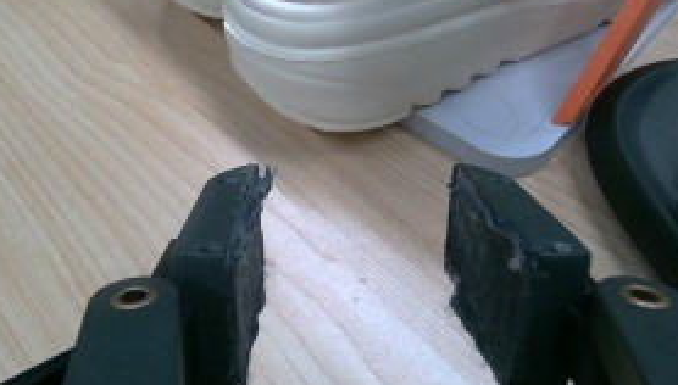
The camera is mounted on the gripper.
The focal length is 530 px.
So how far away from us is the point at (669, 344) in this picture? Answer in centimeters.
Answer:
Somewhere near 6.3 centimeters.
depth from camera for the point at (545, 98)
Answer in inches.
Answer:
Roughly 8.7 inches.
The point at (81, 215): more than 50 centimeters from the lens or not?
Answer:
No
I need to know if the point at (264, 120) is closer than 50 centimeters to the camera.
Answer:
Yes
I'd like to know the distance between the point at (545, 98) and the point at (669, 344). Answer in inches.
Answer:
Straight line: 6.8 inches.
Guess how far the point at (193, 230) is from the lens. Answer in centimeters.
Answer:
Roughly 8.0 centimeters.
